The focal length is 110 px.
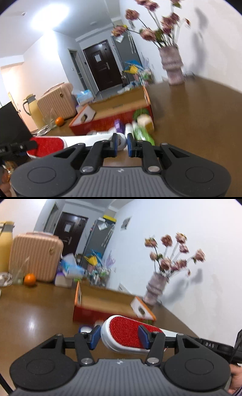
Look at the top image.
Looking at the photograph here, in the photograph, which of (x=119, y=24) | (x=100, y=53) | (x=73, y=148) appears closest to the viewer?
(x=73, y=148)

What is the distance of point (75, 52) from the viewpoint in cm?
365.0

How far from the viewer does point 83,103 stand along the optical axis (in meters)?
0.665

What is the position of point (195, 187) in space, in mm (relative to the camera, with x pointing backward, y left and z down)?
(-35, -36, 37)

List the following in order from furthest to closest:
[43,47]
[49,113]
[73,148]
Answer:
[43,47], [49,113], [73,148]

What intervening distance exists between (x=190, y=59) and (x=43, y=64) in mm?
3348

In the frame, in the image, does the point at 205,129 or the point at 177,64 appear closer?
the point at 205,129

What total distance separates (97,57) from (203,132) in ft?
16.210

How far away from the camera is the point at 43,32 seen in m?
1.979

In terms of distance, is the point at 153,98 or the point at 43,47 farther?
the point at 43,47

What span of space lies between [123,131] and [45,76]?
127.67 inches

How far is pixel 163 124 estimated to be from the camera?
34.4 centimetres

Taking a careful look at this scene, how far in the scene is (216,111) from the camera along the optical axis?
275 mm

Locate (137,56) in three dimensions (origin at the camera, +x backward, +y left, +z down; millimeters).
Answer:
(-2861, -448, -1459)

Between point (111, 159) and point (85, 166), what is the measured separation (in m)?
0.251

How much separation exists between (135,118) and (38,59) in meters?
3.476

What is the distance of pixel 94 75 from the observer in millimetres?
4717

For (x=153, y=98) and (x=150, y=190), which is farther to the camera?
(x=153, y=98)

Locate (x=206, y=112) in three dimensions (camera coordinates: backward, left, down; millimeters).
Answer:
(-295, -280, 10)

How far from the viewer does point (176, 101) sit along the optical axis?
43.3 cm

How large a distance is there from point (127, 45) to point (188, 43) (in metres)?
2.549

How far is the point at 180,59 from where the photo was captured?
0.546 metres

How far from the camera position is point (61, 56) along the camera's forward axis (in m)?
2.517
